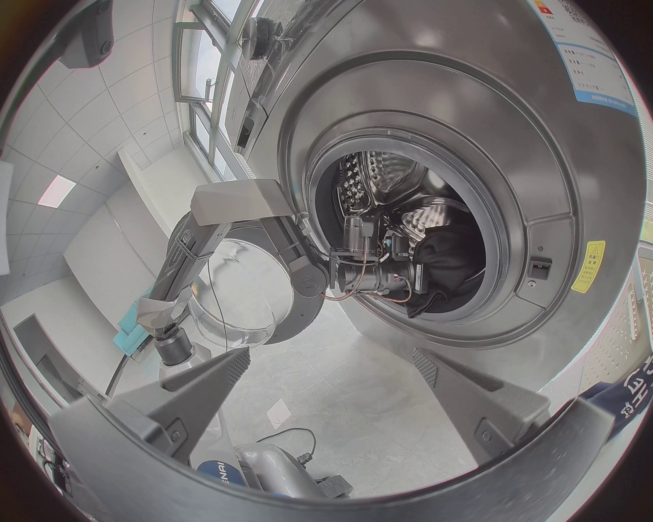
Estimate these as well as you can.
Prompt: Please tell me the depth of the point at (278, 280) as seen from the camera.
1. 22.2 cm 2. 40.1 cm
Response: 2

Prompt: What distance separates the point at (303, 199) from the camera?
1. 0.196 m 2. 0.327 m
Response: 2

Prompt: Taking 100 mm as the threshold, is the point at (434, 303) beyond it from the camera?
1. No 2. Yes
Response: 2

